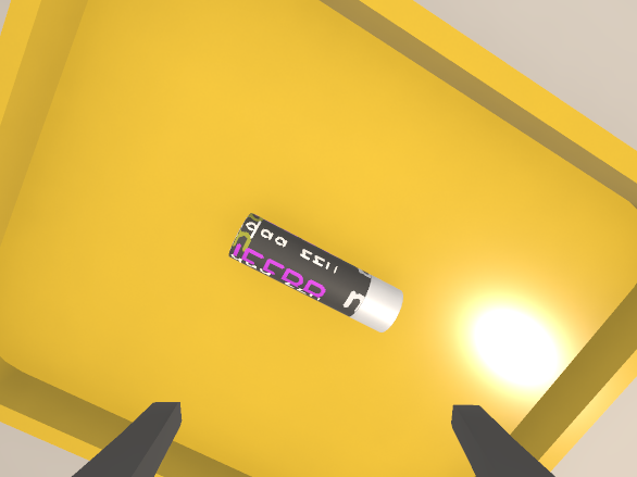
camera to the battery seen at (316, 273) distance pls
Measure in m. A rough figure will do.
0.13 meters
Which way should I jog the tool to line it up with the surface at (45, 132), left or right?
Left
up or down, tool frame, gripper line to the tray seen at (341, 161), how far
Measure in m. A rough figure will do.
Up: 0.06 meters
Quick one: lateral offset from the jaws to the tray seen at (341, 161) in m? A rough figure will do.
Right: 0.01 meters
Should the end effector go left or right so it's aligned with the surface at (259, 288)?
Left
